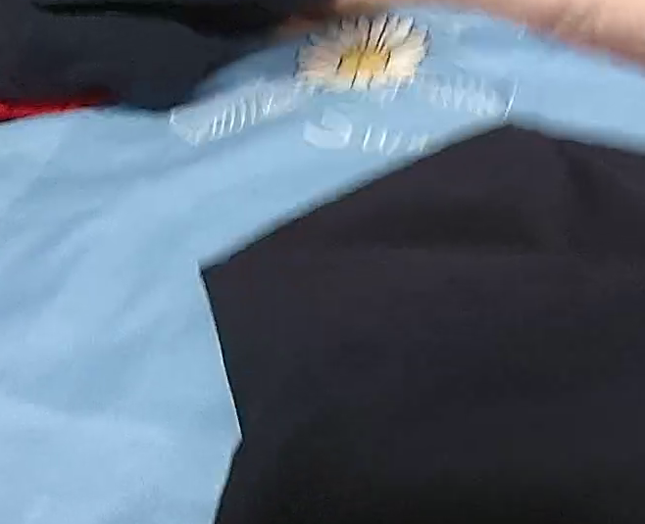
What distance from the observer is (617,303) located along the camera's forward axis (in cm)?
13.3

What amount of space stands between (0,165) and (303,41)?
161 mm

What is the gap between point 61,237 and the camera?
0.677 ft

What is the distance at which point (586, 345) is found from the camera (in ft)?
0.417

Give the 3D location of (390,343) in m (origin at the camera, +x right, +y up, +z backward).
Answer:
(0.016, -0.019, -0.137)

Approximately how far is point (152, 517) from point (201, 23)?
215mm

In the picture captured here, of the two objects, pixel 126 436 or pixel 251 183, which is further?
pixel 251 183

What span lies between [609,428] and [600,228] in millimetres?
79

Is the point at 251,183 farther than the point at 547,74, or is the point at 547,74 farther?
the point at 547,74

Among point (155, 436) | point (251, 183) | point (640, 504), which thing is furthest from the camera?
point (251, 183)

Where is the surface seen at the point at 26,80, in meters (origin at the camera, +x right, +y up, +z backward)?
(-0.138, 0.087, -0.245)

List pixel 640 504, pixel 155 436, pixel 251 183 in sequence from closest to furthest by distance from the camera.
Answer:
pixel 640 504 < pixel 155 436 < pixel 251 183

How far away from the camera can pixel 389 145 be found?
0.774 feet

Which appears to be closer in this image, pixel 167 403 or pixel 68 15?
pixel 167 403

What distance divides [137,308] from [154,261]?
21mm

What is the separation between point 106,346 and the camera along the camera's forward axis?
0.540ft

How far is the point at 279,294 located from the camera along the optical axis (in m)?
0.161

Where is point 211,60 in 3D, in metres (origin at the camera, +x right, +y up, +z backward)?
(-0.059, 0.100, -0.286)

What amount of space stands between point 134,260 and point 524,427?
0.437 ft

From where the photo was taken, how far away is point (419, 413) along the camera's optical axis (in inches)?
4.83

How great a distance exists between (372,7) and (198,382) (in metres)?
0.247

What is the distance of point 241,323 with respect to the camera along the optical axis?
0.159 metres

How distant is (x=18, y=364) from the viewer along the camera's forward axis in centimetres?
16.2
